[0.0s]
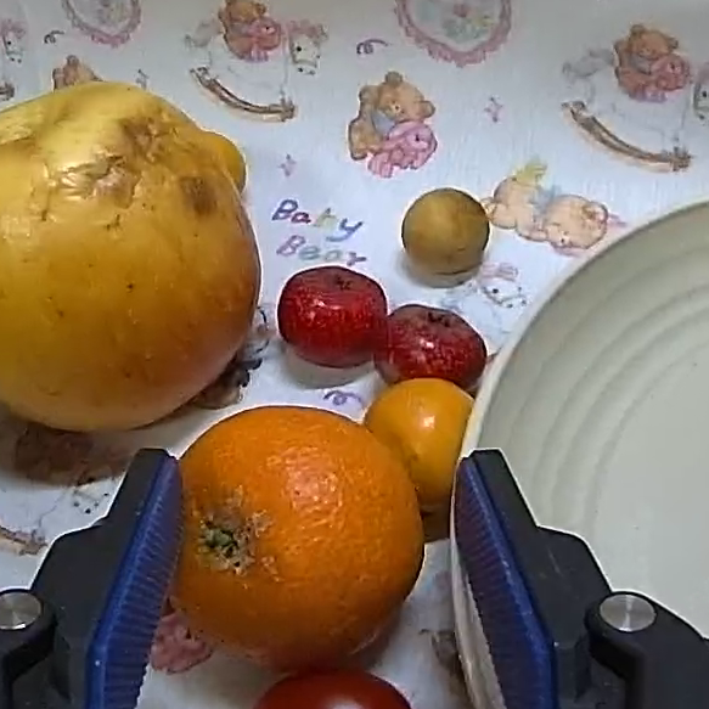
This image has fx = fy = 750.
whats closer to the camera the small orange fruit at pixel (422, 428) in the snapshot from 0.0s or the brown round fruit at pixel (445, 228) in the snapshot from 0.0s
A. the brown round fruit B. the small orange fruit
B. the small orange fruit

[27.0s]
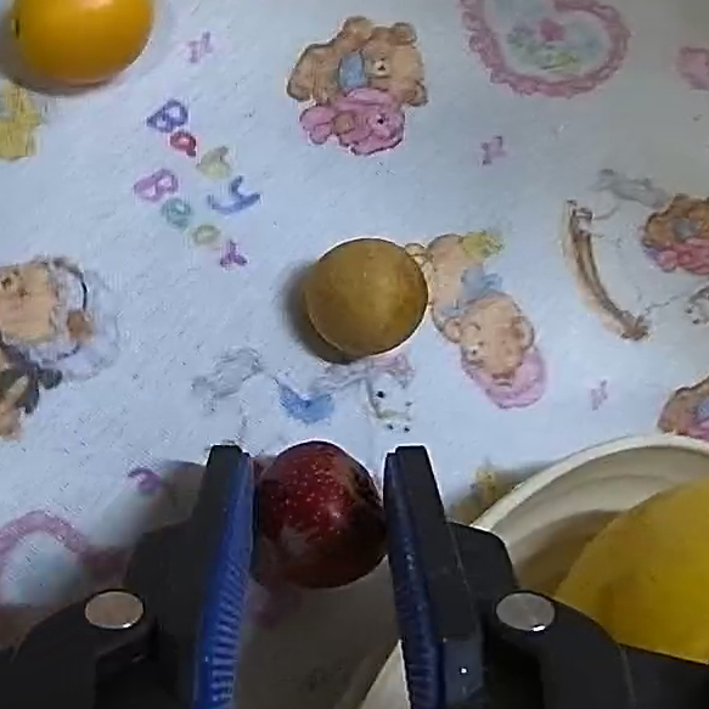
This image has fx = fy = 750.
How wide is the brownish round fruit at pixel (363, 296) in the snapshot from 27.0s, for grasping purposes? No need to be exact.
1 in

